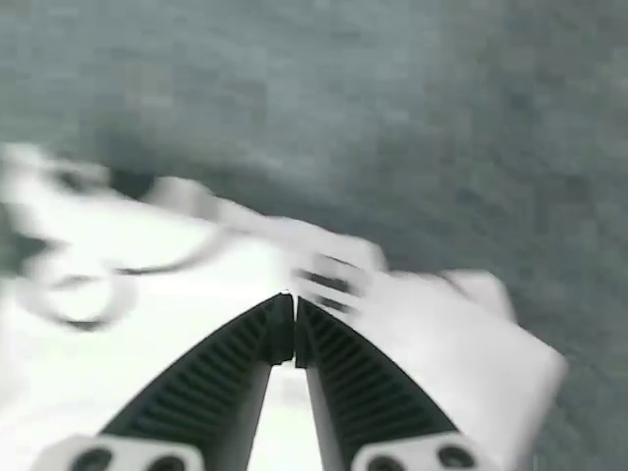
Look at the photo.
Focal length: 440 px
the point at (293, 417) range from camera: 6.7 inches
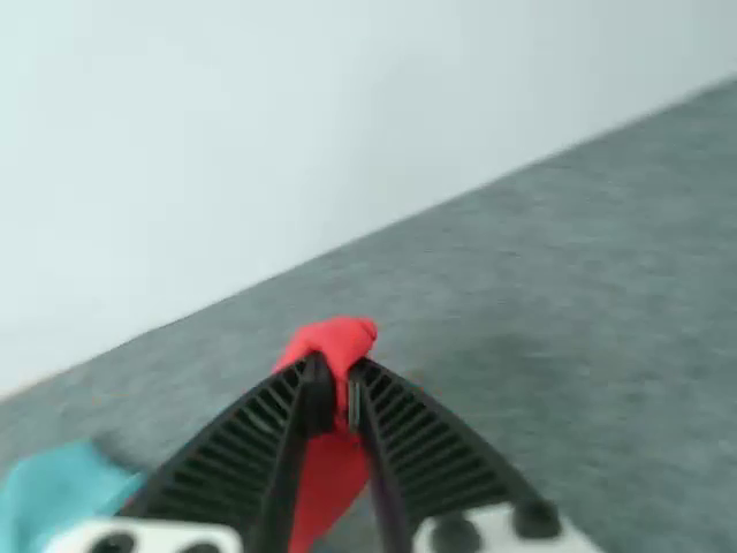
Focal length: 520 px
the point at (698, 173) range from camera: 16.7 inches
